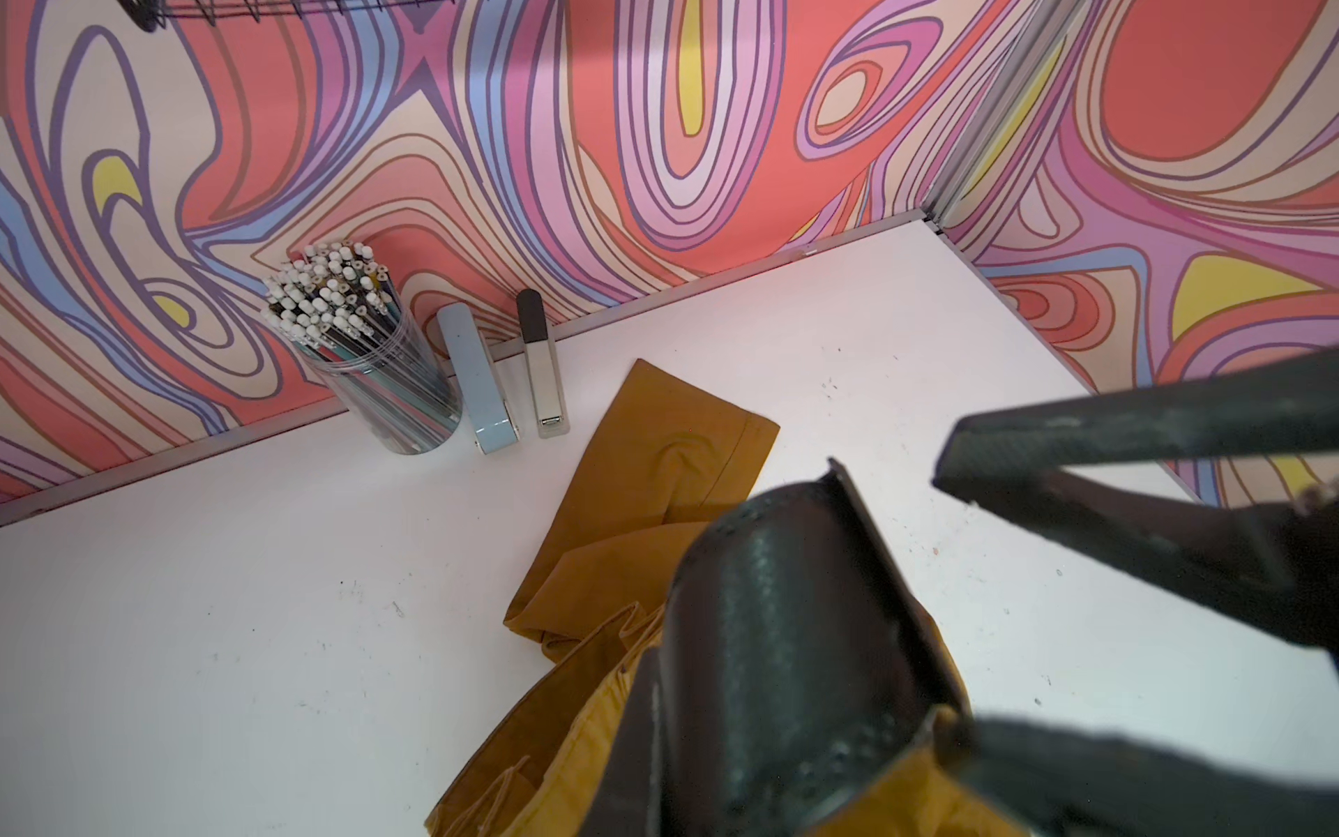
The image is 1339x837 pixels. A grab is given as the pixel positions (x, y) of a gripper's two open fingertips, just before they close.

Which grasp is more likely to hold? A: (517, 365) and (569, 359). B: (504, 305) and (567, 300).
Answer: A

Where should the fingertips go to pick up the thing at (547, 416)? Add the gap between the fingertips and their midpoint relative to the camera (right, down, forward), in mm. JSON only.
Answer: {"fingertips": [[520, 370], [567, 362]], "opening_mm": 51, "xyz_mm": [-141, -48, 517]}

